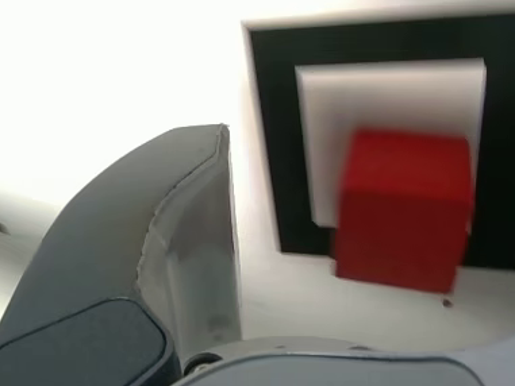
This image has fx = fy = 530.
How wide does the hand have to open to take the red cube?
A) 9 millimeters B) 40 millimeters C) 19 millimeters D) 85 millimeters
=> B) 40 millimeters
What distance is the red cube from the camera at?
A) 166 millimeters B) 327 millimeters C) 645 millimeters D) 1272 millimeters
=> A) 166 millimeters
